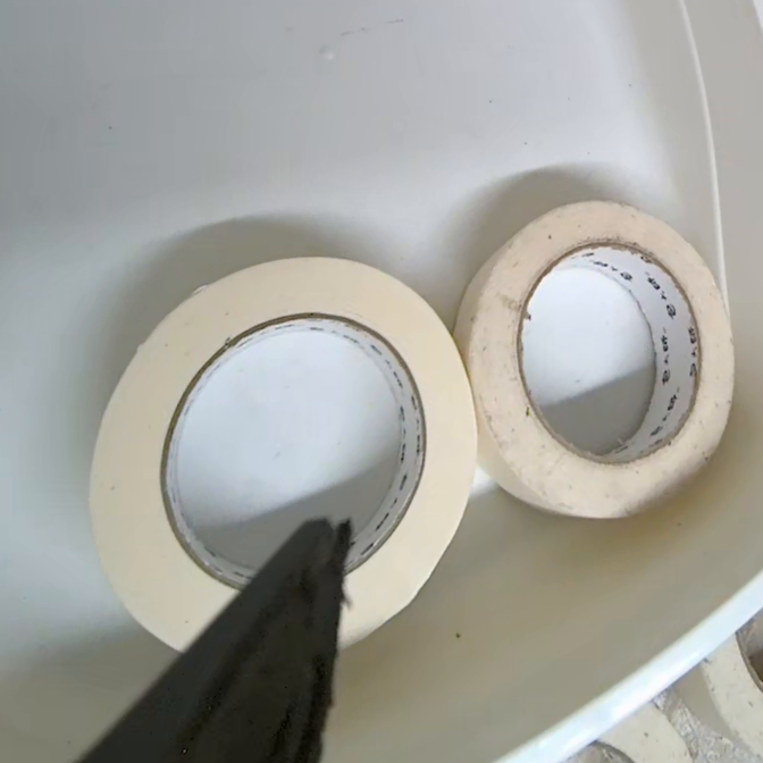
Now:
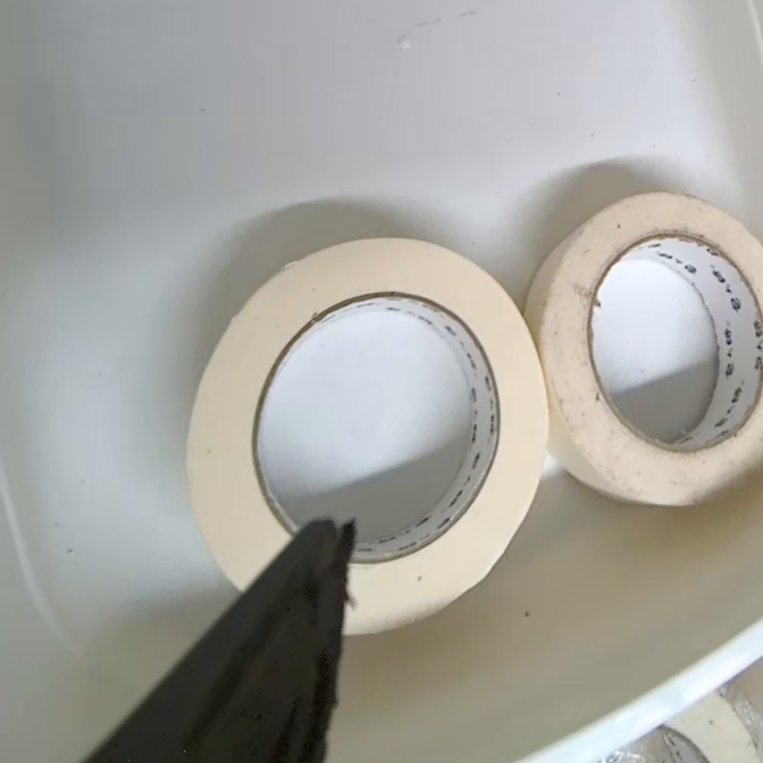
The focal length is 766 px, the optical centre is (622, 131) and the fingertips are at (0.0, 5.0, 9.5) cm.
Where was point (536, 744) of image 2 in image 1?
out of view
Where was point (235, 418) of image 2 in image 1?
[143, 450]
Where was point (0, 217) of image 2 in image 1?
out of view
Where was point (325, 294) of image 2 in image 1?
[240, 317]
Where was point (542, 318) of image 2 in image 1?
[470, 334]
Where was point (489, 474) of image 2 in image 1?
[416, 495]
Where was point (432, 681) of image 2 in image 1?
[360, 710]
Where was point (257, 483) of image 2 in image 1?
[166, 517]
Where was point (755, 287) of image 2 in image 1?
[690, 294]
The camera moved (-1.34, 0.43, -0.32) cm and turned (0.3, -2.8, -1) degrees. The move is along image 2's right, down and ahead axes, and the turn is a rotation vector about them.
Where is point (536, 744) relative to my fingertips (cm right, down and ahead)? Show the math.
Same point in image 1: out of view, so can't triangulate
Estimated depth ≈ 20.2 cm
Right of the camera ≈ -2.3 cm
Down from the camera ≈ 15.2 cm
From the fingertips = (right, down, depth) − fingertips = (-2.3, 15.2, 20.2) − (0.0, 5.0, 9.5) = (-2.3, 10.2, 10.7) cm
Between the fingers? no
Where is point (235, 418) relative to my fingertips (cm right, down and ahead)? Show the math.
Same point in image 1: (143, 450)
Lens distortion: small
Without the rotation = (143, 450) rotated by (-0.3, 2.8, 1) degrees = (187, 438)
Shift in x = 187 − 235 = -48 px
Pixels from centre = 187 − 622 = -435 px
Depth = (focal length × move right − pixels from centre × move ahead) ÷ shift = (766 × (-1.34) − (-435) × (-0.32)) ÷ (-48) = (-1026.44 − 139.2) ÷ (-48) = -1165.64 ÷ (-48) = 24.3 cm
Right of the camera ≈ -12.2 cm
Down from the camera ≈ 8.6 cm
From the fingertips = (right, down, depth) − fingertips = (-12.2, 8.6, 24.3) − (0.0, 5.0, 9.5) = (-12.2, 3.6, 14.8) cm
Between the fingers? no
